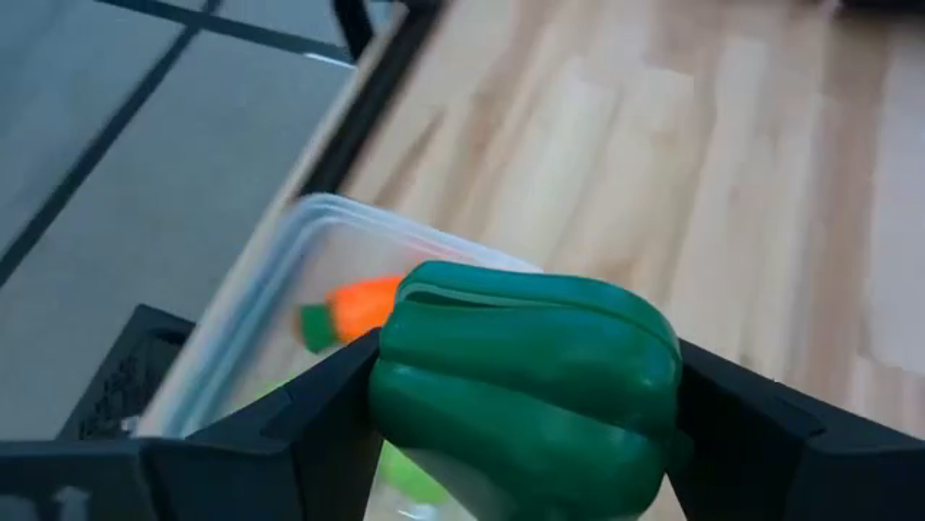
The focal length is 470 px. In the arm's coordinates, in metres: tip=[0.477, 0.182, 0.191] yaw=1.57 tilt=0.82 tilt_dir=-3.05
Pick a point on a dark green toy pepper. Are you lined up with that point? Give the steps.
Dark green toy pepper: at (521, 384)
Where the gripper would land if it went straight down: (510, 347)
Gap right in the picture ≈ 0.002 m
Gap up in the picture ≈ -0.015 m
Picture right, in the arm's axes = (cos(yaw), sin(yaw)) = (cos(1.57), sin(1.57)) = (0.001, 1.000)
Picture up, in the arm's axes = (-sin(yaw), cos(yaw)) = (-1.000, 0.001)
Move = gap right × picture right + gap up × picture up = 0.002 × (0.001, 1.000) + (-0.015) × (-1.000, 0.001) = (0.015, 0.002) m
Target = tip + move = (0.477, 0.182) + (0.015, 0.002) = (0.492, 0.184) m
Distance to move = √(0.015² + 0.002²) = 0.015 m
Lined up (within 0.02 m)? 0.015 < 0.02, so yes
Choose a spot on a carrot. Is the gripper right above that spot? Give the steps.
Carrot: at (362, 304)
Where the gripper would land if it went straight down: (510, 347)
Gap right in the picture ≈ -0.087 m
Gap up in the picture ≈ 0.072 m
Picture right, in the arm's axes = (cos(yaw), sin(yaw)) = (cos(1.57), sin(1.57)) = (0.001, 1.000)
Picture up, in the arm's axes = (-sin(yaw), cos(yaw)) = (-1.000, 0.001)
Move = gap right × picture right + gap up × picture up = -0.087 × (0.001, 1.000) + 0.072 × (-1.000, 0.001) = (-0.072, -0.087) m
Target = tip + move = (0.477, 0.182) + (-0.072, -0.087) = (0.405, 0.095) m
Distance to move = √((-0.072)² + (-0.087)²) = 0.113 m
Lined up (within 0.02 m)? 0.113 ≥ 0.02, so no
